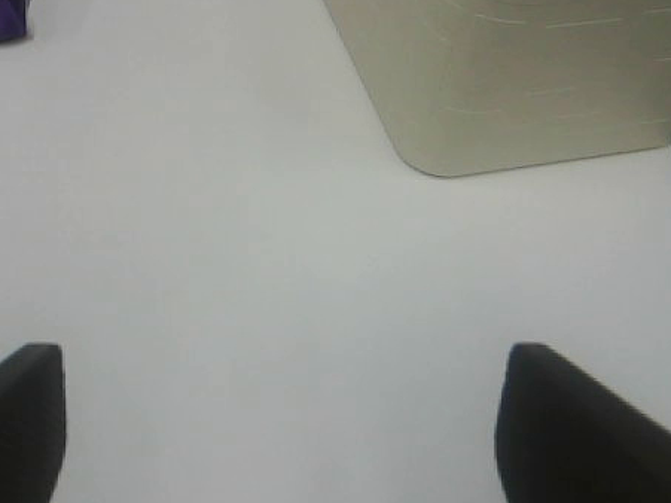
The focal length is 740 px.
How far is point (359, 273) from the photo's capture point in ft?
1.46

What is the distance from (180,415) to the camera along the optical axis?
14.93 inches

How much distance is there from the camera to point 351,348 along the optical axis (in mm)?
415

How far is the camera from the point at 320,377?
402mm

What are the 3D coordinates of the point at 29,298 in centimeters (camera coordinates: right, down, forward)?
(-17.1, 2.6, 40.9)

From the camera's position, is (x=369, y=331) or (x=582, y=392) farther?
(x=369, y=331)

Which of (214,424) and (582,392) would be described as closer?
(582,392)

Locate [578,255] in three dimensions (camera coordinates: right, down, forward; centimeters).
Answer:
(14.9, 0.2, 47.5)

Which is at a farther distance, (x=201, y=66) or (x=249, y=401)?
(x=201, y=66)

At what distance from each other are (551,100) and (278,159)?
0.17 metres

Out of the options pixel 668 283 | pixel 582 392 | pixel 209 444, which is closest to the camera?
pixel 582 392

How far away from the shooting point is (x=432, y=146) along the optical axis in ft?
1.55

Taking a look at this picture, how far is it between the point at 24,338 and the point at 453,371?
232mm

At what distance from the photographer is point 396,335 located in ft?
1.39

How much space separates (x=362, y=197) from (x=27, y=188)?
0.21m

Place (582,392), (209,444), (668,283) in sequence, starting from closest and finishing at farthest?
1. (582,392)
2. (209,444)
3. (668,283)

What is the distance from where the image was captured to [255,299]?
42.6 cm

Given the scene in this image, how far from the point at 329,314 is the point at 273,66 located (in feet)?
0.71

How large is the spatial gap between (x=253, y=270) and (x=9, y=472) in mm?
342

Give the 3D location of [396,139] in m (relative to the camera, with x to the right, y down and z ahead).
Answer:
(0.041, -0.076, 0.500)

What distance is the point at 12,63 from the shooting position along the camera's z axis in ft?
1.69

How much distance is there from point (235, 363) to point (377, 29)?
0.24 metres

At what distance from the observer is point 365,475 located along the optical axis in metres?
0.37
